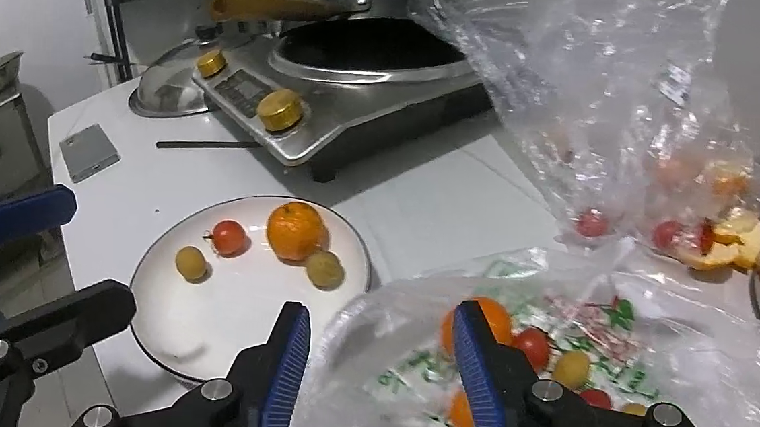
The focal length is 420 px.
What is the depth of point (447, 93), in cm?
40.8
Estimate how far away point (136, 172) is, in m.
0.446
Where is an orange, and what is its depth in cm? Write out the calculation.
Position in the image: (294, 225)
Endpoints: (270, 245), (320, 216)
Apparent span = sqrt((320 - 270)^2 + (245 - 216)^2) = 58 px
Actual span: about 4.4 cm
Distance = focal length * actual span / apparent span = 420 * 4.4 / 58 = 31.9 cm
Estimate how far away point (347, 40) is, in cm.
48.0
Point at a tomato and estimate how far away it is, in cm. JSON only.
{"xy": [231, 240], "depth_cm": 31.3}
